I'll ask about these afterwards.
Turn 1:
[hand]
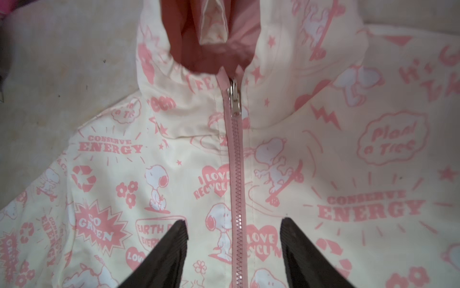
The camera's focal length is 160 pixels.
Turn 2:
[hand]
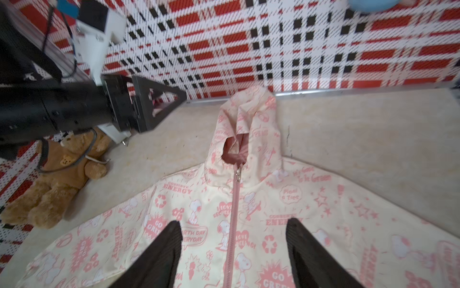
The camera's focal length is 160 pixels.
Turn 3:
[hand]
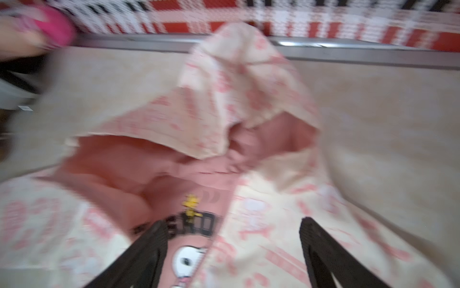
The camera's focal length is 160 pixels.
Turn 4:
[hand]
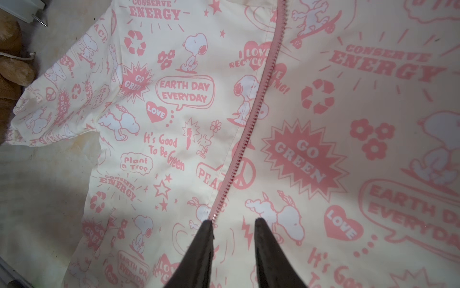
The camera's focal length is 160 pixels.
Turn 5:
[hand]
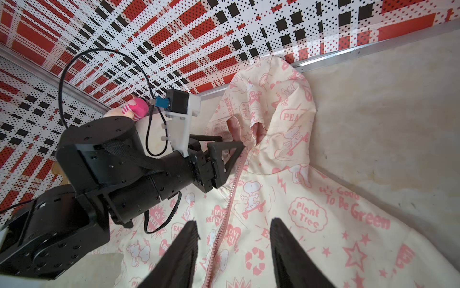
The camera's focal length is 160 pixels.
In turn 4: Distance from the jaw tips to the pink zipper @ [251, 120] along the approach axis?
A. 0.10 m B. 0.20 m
A
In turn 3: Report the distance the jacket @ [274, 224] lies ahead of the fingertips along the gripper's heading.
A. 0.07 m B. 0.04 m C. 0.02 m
A
